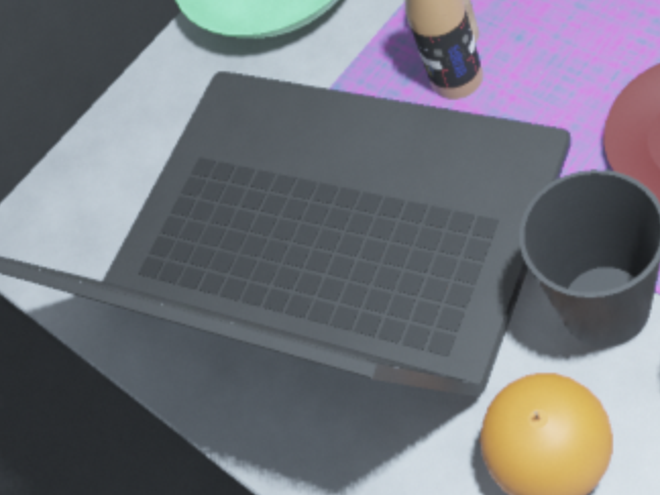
Question: So how far away from us is the spot at (x=288, y=371) in this picture?
Answer: 75.1 centimetres.

Question: please estimate depth for the spot at (x=284, y=282)
Answer: 77.0 centimetres.

Question: Where along the depth axis is the spot at (x=225, y=231), counting from the camera?
Answer: 81.1 centimetres.

Question: Between the spot at (x=544, y=282) and the spot at (x=37, y=212), what's closest to the camera?
Answer: The spot at (x=544, y=282).

Question: How far is the spot at (x=514, y=294) from where the picture was taken?
Answer: 71.0 centimetres.

